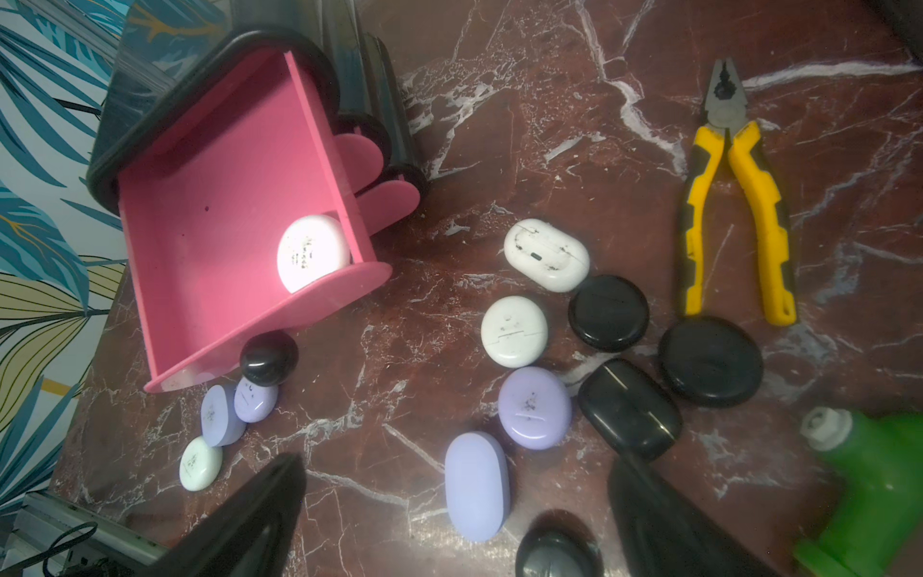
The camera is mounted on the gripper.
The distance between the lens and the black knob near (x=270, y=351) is 18 cm.
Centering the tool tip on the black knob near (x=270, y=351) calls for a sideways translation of 10 cm left.
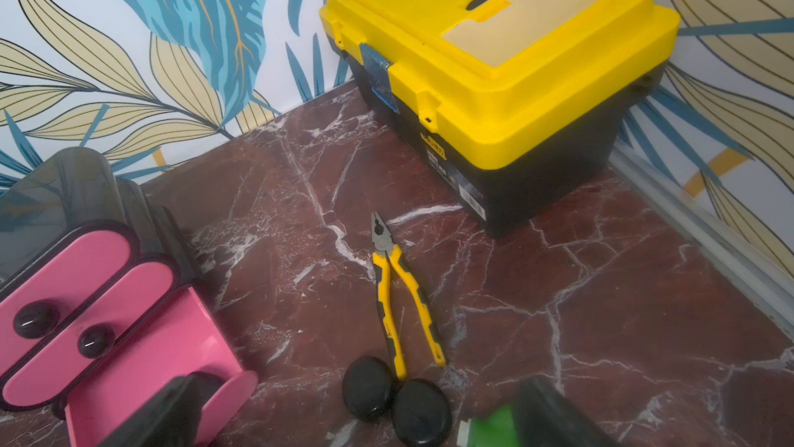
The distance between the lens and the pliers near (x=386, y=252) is 37 cm.
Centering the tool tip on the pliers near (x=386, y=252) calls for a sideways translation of 3 cm right.
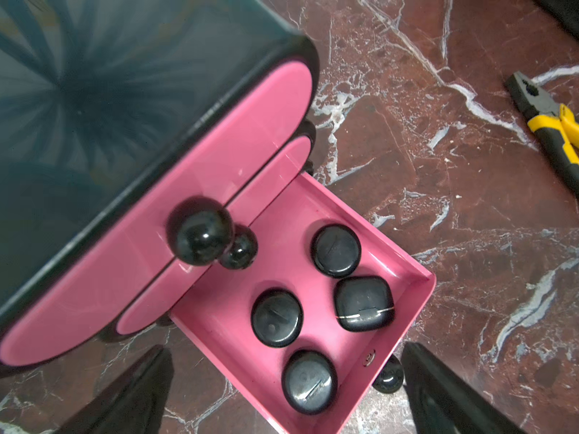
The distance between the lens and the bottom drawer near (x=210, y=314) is 24 cm.
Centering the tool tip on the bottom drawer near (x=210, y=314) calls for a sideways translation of 7 cm left.
